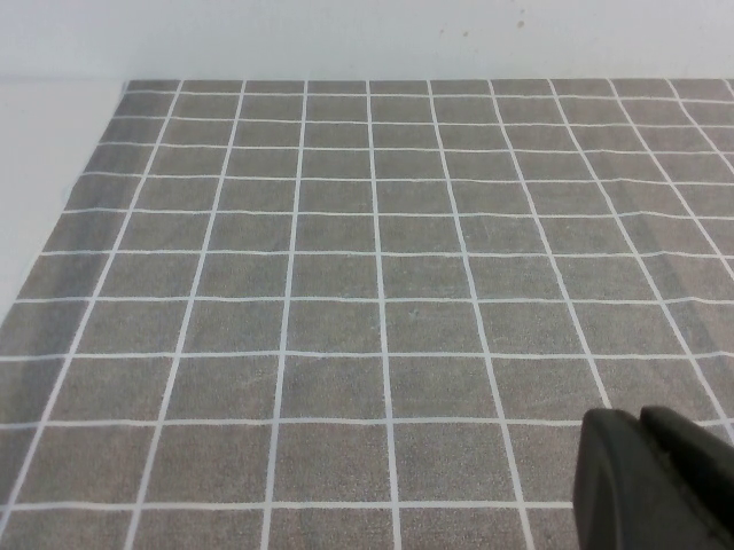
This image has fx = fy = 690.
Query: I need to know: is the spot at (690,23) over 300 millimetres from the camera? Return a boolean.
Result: True
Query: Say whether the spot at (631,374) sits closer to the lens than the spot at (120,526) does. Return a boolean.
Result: False
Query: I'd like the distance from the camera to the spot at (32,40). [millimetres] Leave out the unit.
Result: 558
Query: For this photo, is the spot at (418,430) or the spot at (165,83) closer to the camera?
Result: spot at (418,430)
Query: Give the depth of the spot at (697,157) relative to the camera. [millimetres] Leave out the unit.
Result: 508
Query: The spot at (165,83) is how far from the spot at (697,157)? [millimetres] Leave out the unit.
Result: 420
